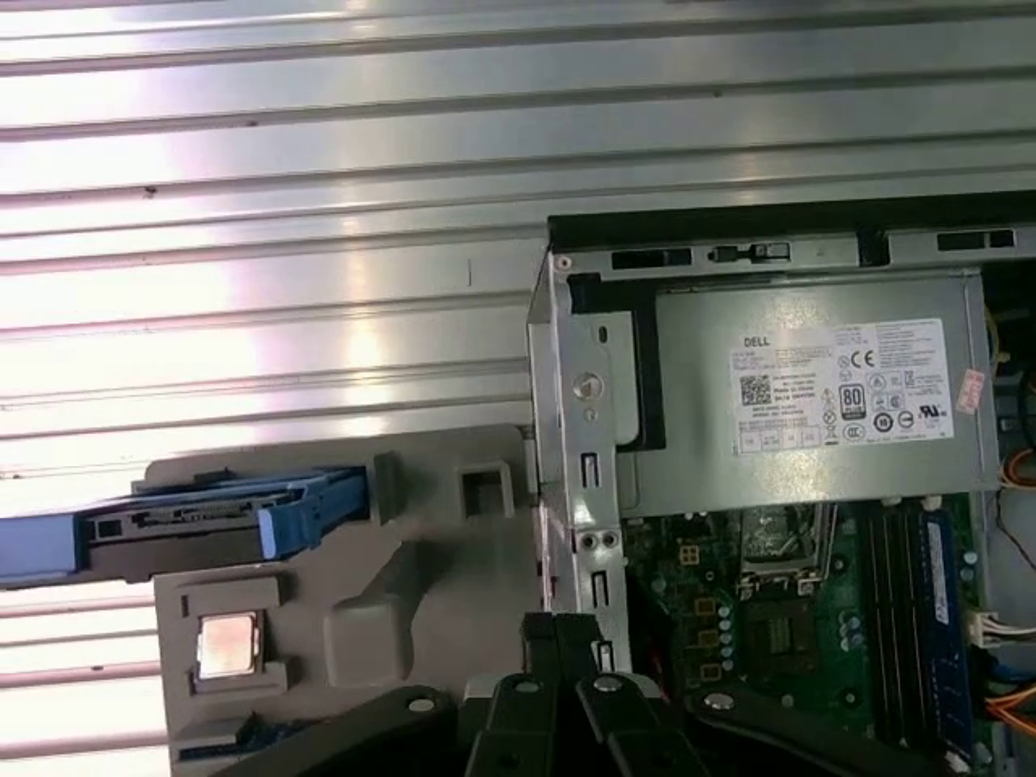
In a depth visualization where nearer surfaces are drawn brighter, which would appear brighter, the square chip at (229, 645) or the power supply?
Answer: the power supply
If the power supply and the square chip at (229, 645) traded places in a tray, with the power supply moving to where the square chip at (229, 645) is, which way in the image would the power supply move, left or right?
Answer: left
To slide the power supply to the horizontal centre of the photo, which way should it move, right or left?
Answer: left
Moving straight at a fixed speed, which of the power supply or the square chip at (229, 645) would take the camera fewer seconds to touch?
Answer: the power supply
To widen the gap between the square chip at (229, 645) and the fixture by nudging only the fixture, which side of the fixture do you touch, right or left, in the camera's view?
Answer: left
